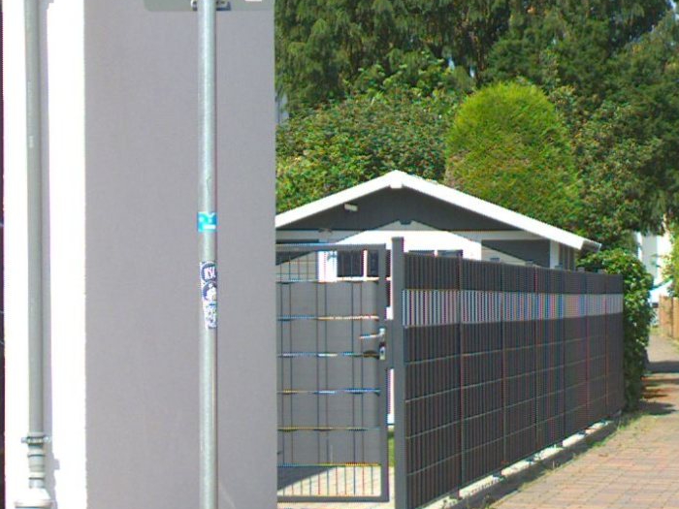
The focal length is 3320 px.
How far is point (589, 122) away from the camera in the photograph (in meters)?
40.9

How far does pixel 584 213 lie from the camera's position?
36.5m

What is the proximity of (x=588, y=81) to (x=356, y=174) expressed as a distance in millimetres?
4907

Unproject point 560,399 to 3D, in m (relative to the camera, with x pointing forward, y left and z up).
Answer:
(25.26, -1.68, -1.10)

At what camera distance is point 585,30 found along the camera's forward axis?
151ft

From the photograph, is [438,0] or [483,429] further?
[438,0]

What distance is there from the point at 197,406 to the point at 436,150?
2647 centimetres

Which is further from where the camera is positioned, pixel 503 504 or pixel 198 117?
pixel 503 504

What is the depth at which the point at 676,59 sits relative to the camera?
1659 inches

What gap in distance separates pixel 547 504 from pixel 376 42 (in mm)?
26564

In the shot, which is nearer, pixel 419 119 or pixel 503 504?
pixel 503 504

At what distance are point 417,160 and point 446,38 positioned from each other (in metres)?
8.18

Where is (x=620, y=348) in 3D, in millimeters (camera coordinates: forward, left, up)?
(31092, -2627, -880)

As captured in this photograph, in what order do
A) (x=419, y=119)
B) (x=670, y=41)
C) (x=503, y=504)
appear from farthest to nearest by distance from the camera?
(x=670, y=41) > (x=419, y=119) > (x=503, y=504)

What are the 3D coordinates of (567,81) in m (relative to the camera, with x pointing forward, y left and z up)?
(41.95, -2.88, 2.17)

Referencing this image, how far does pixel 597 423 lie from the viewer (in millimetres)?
28309

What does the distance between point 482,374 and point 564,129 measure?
16.6 meters

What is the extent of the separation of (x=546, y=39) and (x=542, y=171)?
18.5ft

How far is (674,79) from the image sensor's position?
139ft

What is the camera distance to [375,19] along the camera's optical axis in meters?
46.3

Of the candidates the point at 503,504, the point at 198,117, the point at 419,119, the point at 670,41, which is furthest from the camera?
the point at 670,41

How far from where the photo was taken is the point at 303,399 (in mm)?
14793

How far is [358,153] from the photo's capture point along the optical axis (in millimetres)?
38902
